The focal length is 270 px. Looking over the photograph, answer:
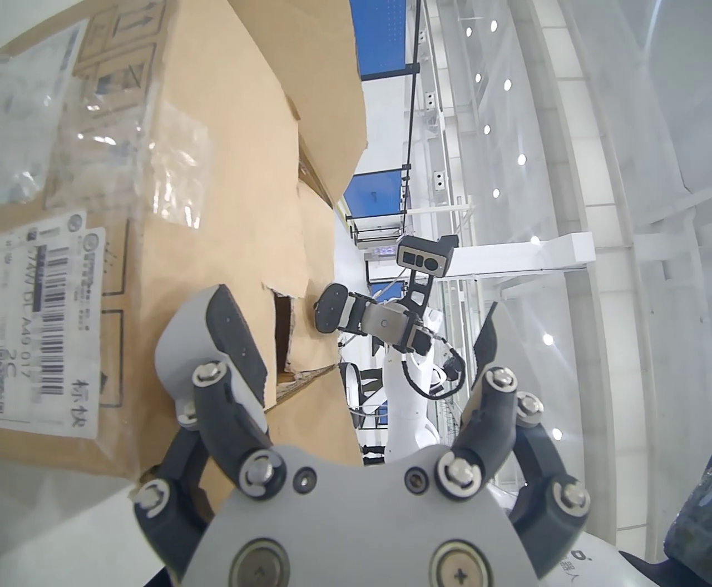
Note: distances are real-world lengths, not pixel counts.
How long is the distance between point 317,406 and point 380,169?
3.451m

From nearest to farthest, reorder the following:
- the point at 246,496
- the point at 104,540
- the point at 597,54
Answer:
the point at 246,496, the point at 104,540, the point at 597,54

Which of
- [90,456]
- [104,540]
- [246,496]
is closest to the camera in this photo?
[246,496]

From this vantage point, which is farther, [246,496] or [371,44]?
[371,44]

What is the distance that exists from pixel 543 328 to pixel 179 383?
658.4cm

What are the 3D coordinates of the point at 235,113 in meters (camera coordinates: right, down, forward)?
(-0.074, -0.103, 0.147)

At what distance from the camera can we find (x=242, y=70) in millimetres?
156

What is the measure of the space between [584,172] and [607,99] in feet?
4.355

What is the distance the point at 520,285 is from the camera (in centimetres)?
596.3

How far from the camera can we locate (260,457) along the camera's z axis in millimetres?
62

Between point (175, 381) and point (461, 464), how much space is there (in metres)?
0.083

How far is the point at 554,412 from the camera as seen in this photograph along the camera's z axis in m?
5.080

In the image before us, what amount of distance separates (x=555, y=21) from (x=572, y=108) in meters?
1.857

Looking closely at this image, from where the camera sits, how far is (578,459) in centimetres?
466.0

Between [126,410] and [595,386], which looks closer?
[126,410]

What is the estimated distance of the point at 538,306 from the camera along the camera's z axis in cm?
555.8

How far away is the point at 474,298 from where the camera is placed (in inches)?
257.15

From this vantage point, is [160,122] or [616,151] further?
[616,151]

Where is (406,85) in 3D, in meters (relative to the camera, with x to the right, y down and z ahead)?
(0.352, -1.747, 2.168)

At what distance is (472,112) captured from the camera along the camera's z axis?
6.099 m

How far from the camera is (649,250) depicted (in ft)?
12.877

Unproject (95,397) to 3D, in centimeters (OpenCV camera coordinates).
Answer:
(-9.1, 3.5, 8.4)

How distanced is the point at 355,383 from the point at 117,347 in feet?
10.128
